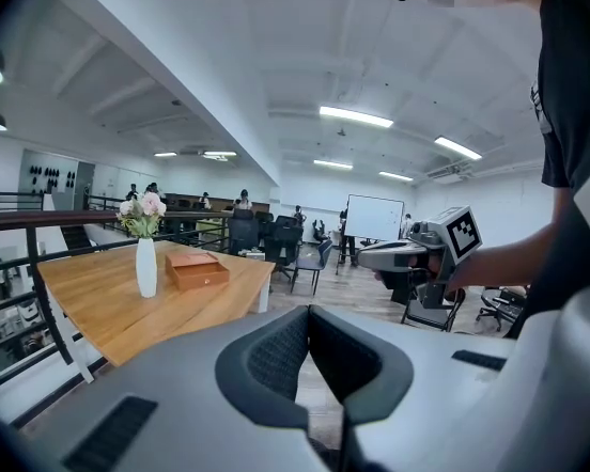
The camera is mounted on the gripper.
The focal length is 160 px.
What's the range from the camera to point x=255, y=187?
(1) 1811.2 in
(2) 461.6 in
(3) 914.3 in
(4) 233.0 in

(4)

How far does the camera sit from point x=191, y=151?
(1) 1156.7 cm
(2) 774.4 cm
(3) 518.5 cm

(3)

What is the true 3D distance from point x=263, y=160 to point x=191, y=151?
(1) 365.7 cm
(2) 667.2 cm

(1)

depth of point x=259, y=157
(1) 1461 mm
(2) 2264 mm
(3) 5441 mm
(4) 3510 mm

(4)

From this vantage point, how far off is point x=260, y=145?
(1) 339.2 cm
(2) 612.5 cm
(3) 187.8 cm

(1)

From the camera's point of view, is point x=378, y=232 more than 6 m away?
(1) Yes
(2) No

(2)

